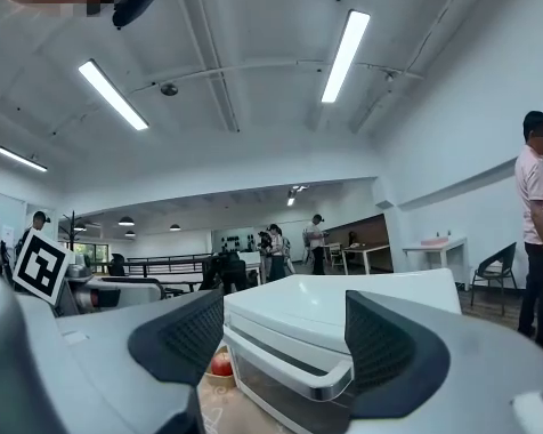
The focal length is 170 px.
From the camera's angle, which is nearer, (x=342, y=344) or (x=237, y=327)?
(x=342, y=344)

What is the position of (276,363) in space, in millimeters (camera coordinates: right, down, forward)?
(3, 159, 156)

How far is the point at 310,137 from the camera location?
3.112 m

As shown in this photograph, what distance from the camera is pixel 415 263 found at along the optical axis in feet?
8.139

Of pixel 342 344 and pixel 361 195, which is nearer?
pixel 342 344

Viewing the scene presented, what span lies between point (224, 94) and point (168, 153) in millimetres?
1699

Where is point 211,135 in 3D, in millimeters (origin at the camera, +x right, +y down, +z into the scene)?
(-1203, -1598, 3123)

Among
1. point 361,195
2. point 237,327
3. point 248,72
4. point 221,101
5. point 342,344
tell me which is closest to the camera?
point 342,344

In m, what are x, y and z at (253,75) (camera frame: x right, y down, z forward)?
(-0.282, -2.001, 2.020)

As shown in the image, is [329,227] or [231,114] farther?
[329,227]

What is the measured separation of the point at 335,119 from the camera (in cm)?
297.4

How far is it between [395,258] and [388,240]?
1.485 ft

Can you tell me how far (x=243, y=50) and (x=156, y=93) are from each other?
1491mm

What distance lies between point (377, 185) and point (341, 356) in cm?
363.6

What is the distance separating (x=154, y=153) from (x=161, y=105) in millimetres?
1107

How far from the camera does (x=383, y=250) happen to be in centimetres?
347.5

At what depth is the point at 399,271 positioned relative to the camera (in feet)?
9.275

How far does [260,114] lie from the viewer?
286.2 centimetres

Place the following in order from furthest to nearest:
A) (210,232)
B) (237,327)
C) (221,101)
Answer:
(210,232) > (221,101) > (237,327)

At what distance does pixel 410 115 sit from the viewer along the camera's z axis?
1.992m

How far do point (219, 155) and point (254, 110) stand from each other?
1.054 m

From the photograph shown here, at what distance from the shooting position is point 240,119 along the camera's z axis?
2853mm

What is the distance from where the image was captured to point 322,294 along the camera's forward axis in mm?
303
